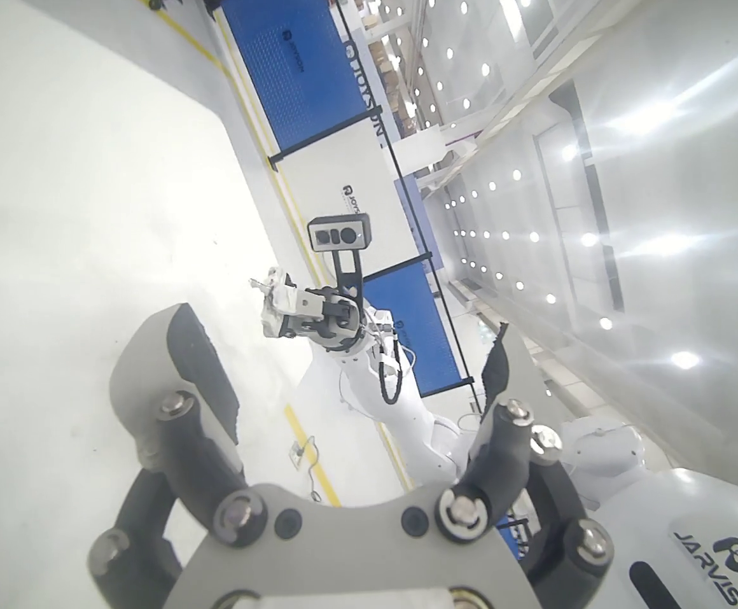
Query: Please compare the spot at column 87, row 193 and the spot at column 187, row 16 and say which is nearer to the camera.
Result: The spot at column 87, row 193
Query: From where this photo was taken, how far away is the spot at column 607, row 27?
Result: 269 centimeters
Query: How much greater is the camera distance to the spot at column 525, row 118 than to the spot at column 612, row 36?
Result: 171 centimeters
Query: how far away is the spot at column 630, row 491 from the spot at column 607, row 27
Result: 419 centimeters
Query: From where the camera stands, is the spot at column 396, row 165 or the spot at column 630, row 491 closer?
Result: The spot at column 630, row 491
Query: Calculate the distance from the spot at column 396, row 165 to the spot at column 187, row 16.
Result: 198 centimeters
